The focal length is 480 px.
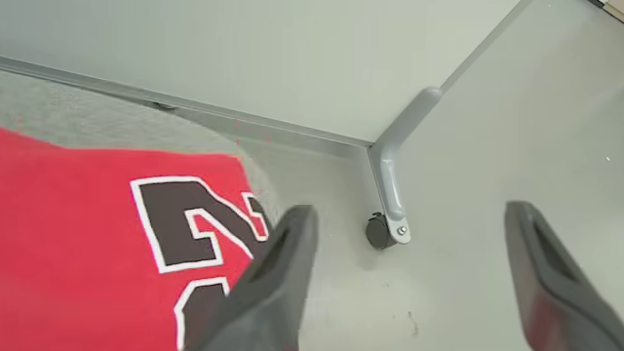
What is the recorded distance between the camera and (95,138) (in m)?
0.291

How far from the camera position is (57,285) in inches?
7.76

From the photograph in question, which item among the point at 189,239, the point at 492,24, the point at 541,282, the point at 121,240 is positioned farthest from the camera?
the point at 492,24

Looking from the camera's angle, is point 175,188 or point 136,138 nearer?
point 175,188

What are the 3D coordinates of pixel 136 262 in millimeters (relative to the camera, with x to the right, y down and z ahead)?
(-75, 38, 224)

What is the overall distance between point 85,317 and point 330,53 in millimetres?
566

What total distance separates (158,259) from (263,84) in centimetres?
53.6

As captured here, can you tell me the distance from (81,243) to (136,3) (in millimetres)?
463

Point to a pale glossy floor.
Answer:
[510,124]

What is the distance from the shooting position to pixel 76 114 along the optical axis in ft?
0.981

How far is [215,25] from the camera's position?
0.639m

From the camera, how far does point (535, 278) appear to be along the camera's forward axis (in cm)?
8.1

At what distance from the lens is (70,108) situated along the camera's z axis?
29.9cm

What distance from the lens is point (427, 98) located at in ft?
2.602

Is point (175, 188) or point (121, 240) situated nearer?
point (121, 240)

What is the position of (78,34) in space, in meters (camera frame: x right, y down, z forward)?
(-0.277, -0.170, 0.627)

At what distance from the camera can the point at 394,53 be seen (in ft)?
2.359
